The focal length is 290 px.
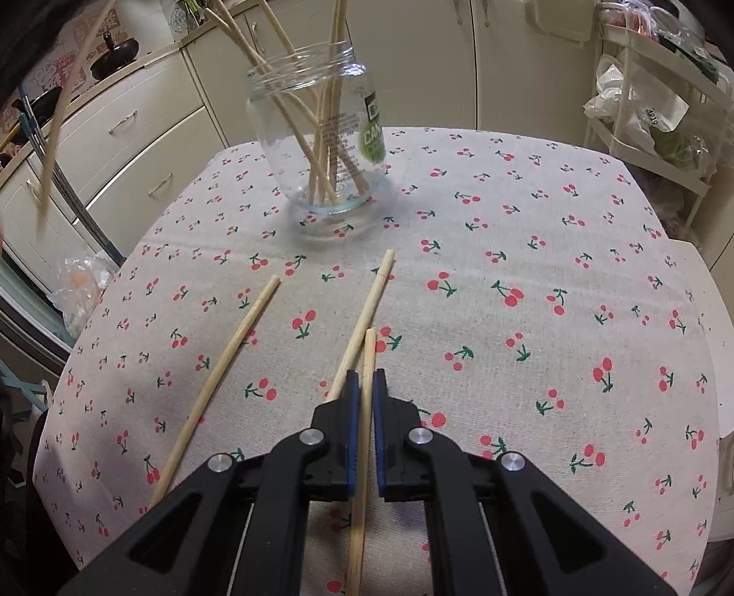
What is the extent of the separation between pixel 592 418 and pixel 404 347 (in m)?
0.099

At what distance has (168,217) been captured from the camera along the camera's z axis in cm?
26.7

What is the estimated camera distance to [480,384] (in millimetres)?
120

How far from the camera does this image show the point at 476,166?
218mm

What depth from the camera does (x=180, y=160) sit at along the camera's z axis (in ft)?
3.202

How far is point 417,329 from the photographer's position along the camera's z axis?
142 mm

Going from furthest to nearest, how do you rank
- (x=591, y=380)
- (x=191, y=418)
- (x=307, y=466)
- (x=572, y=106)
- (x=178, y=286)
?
(x=572, y=106)
(x=178, y=286)
(x=191, y=418)
(x=591, y=380)
(x=307, y=466)

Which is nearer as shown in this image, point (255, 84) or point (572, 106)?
point (255, 84)

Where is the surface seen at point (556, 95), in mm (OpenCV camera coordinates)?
(533, -580, 545)

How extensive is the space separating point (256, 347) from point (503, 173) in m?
0.223

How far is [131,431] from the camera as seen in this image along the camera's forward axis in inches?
5.02

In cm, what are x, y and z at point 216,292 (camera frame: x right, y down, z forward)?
(-10.3, -0.5, 18.4)

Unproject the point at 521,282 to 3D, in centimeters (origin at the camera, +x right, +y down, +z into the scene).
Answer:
(8.5, -0.9, 14.6)

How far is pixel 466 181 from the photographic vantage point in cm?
20.8

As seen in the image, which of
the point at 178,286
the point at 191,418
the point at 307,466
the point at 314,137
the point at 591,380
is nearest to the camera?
the point at 307,466

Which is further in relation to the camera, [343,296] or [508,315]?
[343,296]

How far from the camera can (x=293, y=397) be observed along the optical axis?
13.1 cm

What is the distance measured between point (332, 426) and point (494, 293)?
10.8cm

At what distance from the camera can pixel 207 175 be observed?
1.005 feet

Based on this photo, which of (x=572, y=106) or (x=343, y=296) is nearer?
(x=343, y=296)

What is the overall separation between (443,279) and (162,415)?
0.603 feet

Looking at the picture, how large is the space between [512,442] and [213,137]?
1504 millimetres

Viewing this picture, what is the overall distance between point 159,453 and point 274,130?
20.5 cm
